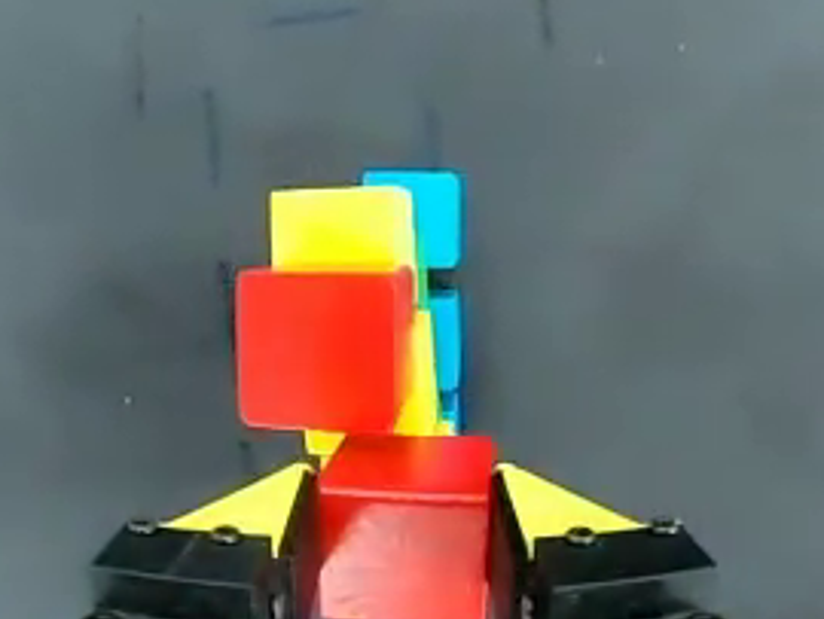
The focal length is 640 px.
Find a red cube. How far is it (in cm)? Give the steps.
Pixel: (318, 336)
Endpoints: (236, 350), (407, 350)
Apparent span = 407 - 236 = 171 px
True span ≈ 3.2 cm
Distance = focal length * true span / apparent span = 640 * 3.2 / 171 = 12.0 cm
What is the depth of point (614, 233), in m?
0.224
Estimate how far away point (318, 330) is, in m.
0.114
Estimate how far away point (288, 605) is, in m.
0.080
